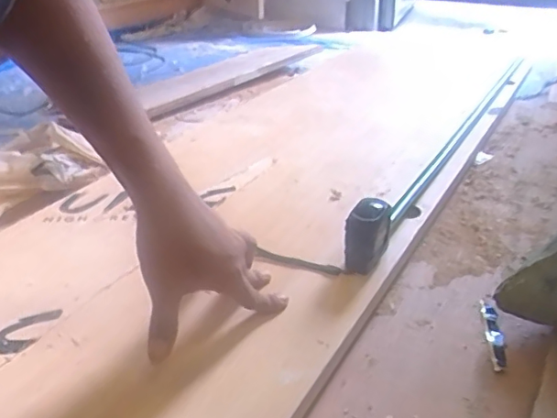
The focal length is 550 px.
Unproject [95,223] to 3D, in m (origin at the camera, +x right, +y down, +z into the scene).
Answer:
(-0.226, 0.018, 0.679)

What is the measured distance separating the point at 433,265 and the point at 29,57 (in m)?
0.46

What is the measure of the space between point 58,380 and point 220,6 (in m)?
1.79

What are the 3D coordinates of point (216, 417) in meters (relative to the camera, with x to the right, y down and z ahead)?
(-0.046, 0.157, 0.414)

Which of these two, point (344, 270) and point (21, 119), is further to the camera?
point (21, 119)

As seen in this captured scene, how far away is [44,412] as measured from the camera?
0.43m

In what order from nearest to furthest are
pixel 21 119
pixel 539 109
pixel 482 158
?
1. pixel 482 158
2. pixel 539 109
3. pixel 21 119

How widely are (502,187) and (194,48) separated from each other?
4.040 ft

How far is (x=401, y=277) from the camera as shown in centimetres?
60.8

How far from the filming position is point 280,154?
828mm

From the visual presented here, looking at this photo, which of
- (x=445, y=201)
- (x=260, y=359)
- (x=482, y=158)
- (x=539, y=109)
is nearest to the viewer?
(x=260, y=359)

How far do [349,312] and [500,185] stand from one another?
0.39 m

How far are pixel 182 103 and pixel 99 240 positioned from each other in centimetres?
63.0

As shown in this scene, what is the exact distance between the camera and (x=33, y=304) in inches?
21.33

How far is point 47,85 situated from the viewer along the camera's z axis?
14.99 inches

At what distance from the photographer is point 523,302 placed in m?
0.50

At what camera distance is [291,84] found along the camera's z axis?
1.19 metres

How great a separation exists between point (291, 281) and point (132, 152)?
0.24 m

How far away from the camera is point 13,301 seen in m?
0.55

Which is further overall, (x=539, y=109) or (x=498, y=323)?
(x=539, y=109)

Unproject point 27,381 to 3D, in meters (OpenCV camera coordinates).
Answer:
(-0.207, 0.143, 0.455)

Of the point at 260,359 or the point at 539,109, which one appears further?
the point at 539,109

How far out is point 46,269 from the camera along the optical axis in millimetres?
596
